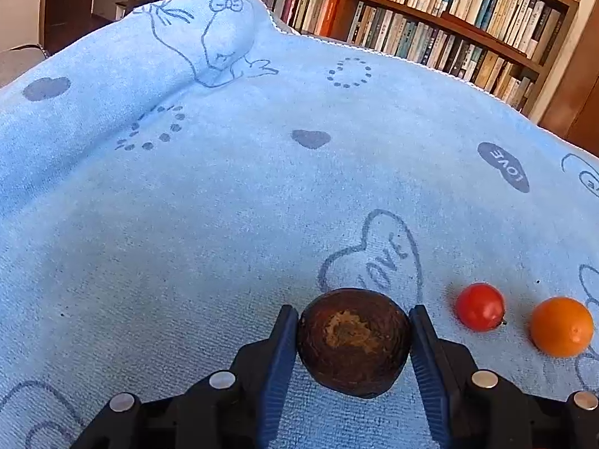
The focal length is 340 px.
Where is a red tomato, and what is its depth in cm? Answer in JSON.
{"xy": [480, 307], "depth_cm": 16.7}
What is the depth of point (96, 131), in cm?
16.8
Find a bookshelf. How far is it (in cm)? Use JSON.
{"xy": [410, 2], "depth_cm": 107.2}
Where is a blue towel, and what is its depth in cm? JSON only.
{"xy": [186, 209], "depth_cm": 17.5}
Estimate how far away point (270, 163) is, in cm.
22.2
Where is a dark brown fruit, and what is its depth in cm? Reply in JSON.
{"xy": [352, 341], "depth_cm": 10.7}
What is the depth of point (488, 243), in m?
0.231
